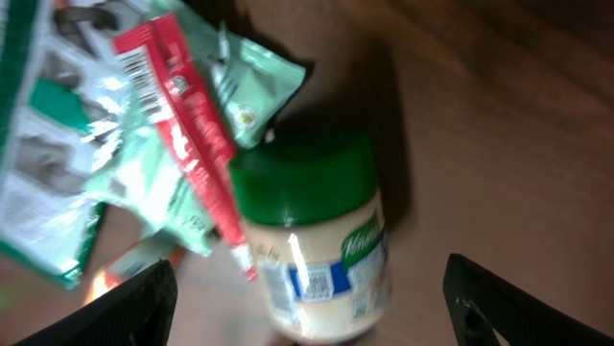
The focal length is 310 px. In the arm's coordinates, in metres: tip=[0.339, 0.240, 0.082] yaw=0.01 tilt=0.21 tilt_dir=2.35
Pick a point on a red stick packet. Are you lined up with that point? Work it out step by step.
Red stick packet: pixel (177, 105)
Spot straight below the gripper: (314, 242)
Gap right in the image: about -0.067 m
Gap up in the image: about 0.050 m
Image right, in the arm's axes = (cos(yaw), sin(yaw)) = (cos(0.01), sin(0.01)) = (1.000, 0.010)
Image up, in the arm's axes = (-sin(yaw), cos(yaw)) = (-0.010, 1.000)
Move = gap right * image right + gap up * image up = -0.067 * (1.000, 0.010) + 0.050 * (-0.010, 1.000) = (-0.068, 0.049) m
Goal = tip + move = (0.339, 0.240) + (-0.068, 0.049) = (0.271, 0.289) m
Distance to move = sqrt((-0.068)^2 + 0.049^2) = 0.084 m
Lined up (within 0.02 m)? 0.084 >= 0.02, so no
